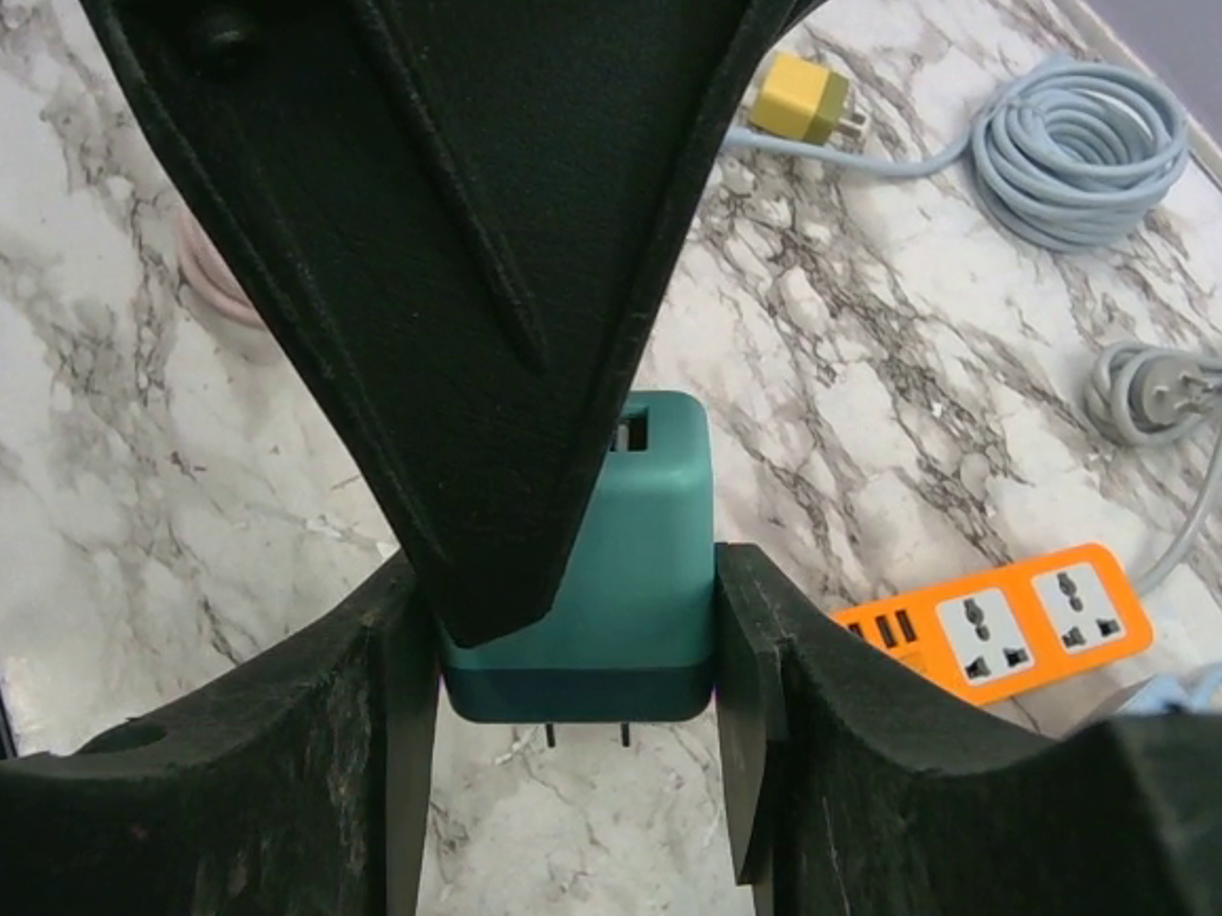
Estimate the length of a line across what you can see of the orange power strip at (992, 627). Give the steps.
Actual size ≈ 4.8 cm
Edges: (978, 575), (1011, 695)
Apparent size = sqrt((1011 - 978)^2 + (695 - 575)^2) = 124 px
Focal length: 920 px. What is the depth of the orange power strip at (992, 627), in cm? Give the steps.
Depth = focal length * actual size / apparent size = 920 * 4.8 / 124 = 35.6 cm
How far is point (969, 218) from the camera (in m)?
0.515
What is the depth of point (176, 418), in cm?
35.3
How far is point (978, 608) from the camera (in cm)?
36.6
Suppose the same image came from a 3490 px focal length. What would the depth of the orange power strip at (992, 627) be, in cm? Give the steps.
Depth = focal length * actual size / apparent size = 3490 * 4.8 / 124 = 135.1 cm
